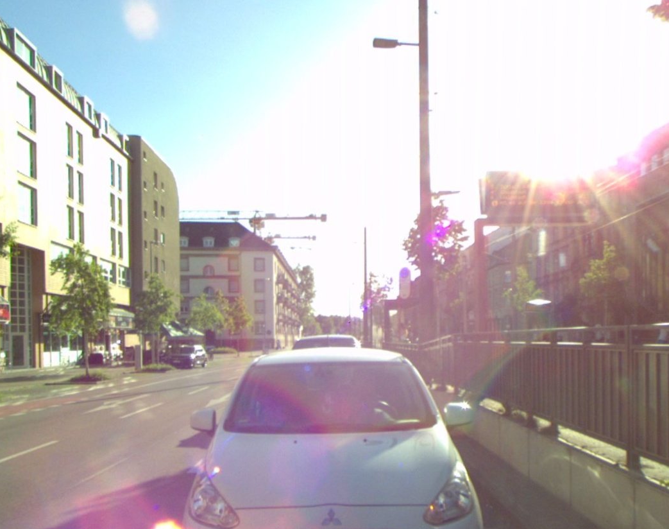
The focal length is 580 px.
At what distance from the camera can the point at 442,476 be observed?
10.3 ft

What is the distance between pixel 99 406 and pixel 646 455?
614 inches

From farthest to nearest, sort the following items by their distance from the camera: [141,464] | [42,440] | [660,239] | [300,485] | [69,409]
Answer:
[660,239], [69,409], [42,440], [141,464], [300,485]

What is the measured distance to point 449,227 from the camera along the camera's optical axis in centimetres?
1816

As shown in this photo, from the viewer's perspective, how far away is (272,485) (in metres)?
3.03

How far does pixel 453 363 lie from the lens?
942cm

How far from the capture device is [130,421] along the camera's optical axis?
12524 mm

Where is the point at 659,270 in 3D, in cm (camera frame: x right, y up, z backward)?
(2876, -85, -5247)

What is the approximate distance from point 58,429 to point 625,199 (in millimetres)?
54845

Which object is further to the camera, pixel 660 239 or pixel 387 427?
pixel 660 239

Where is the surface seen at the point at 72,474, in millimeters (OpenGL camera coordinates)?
(-3539, -2827, -7498)

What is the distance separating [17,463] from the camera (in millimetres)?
8357

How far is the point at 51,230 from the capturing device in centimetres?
3658

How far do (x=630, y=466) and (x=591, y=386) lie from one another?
76 centimetres

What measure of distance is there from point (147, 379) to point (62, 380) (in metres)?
4.00

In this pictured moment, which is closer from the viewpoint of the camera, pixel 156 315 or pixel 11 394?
pixel 11 394

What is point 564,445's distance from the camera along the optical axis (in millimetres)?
5245

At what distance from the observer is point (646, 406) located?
3603mm

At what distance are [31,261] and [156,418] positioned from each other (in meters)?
26.9

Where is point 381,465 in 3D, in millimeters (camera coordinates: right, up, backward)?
(273, -1166, -3246)

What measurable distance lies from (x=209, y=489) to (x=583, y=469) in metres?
3.01

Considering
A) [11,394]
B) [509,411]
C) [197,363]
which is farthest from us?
[197,363]

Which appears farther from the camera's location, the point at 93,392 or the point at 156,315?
the point at 156,315
